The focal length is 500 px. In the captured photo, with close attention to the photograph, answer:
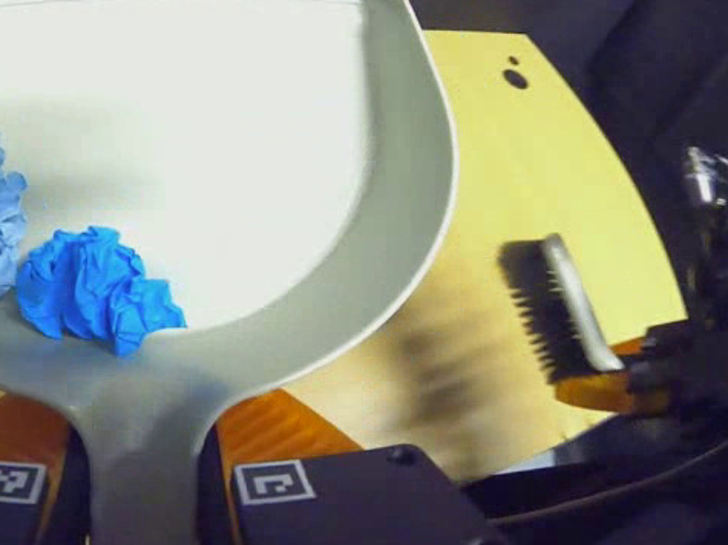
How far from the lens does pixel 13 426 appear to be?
0.085 meters

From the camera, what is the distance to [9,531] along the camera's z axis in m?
0.050

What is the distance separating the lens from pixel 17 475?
63mm

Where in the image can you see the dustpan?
(141, 143)

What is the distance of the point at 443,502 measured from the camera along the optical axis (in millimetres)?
78

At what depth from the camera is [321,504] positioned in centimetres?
7.6

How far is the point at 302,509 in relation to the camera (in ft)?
0.244

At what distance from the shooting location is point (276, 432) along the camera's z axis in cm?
10.7
